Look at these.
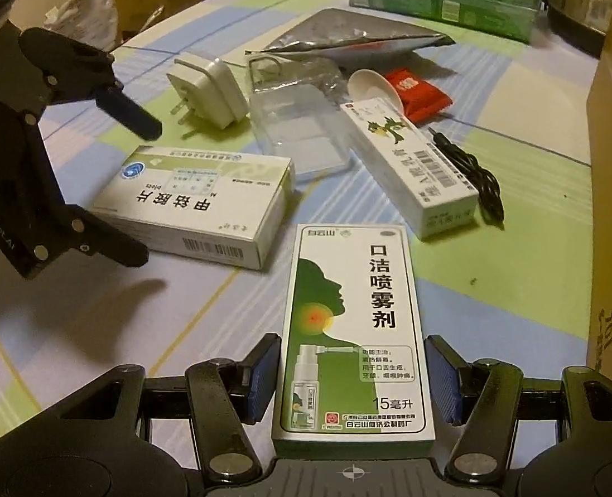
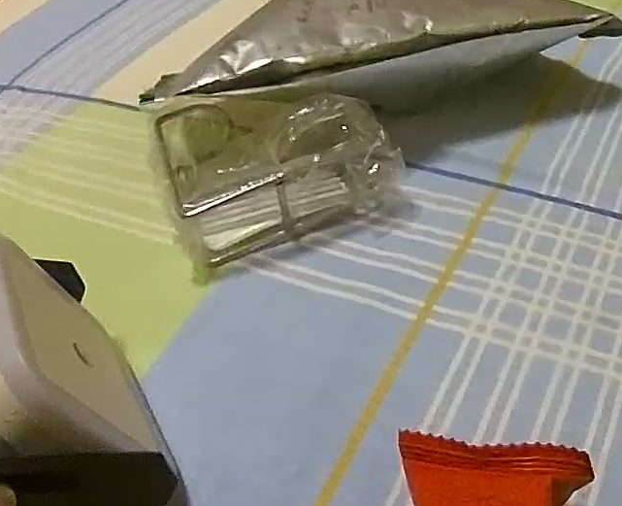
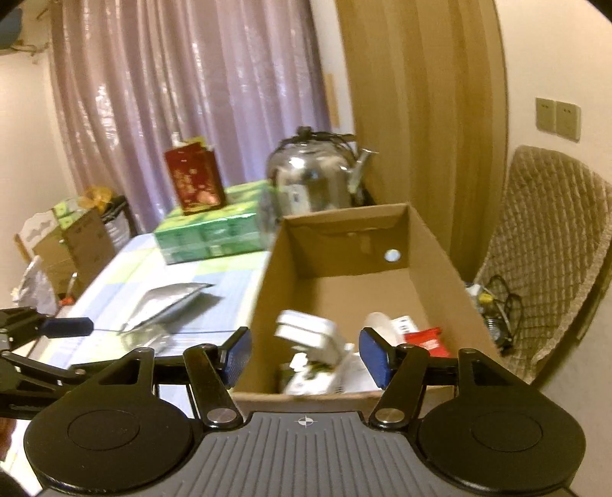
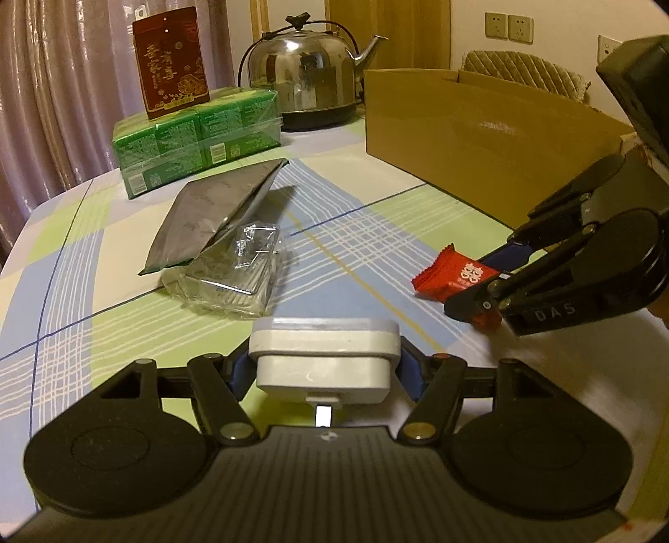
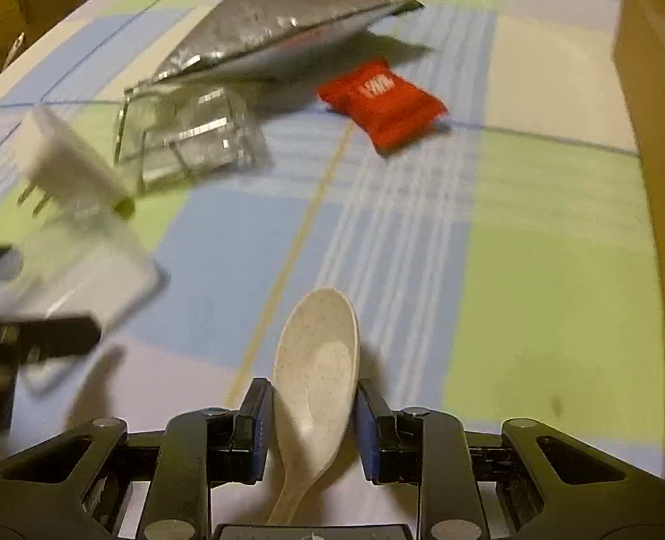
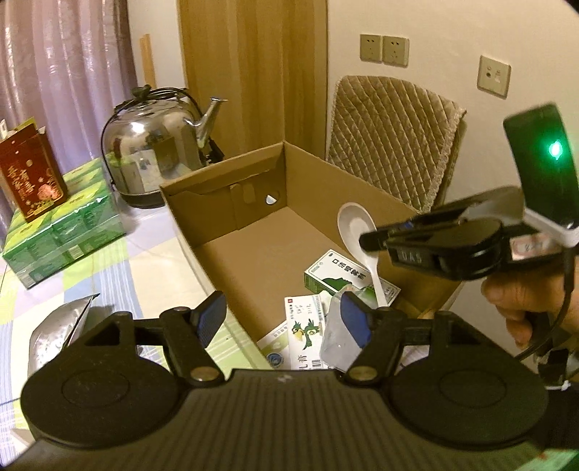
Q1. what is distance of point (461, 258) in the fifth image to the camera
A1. 20.1 cm.

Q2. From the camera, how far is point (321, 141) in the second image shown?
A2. 24.5 cm.

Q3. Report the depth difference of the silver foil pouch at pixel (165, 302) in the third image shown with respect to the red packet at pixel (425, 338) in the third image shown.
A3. 14.5 cm.

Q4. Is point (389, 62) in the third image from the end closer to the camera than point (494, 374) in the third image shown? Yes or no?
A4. No.

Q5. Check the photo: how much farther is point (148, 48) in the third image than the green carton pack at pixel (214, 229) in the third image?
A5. 46.7 cm.

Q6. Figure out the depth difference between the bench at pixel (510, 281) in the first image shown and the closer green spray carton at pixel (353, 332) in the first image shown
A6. 6.6 cm.

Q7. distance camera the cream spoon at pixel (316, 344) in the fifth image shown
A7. 14.4 cm.

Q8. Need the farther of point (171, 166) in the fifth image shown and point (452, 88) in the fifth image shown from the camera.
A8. Point (452, 88) in the fifth image shown.

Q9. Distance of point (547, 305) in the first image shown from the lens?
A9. 19.5 cm.

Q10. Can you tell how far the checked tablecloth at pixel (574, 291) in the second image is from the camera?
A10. 21.4 cm.

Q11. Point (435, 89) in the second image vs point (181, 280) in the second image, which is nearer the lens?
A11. Point (181, 280) in the second image.

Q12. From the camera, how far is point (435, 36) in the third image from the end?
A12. 73.6 cm.

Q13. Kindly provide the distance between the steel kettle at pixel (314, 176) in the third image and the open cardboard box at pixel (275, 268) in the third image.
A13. 30.9 cm.

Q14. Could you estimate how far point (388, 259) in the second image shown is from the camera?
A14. 23.4 cm.

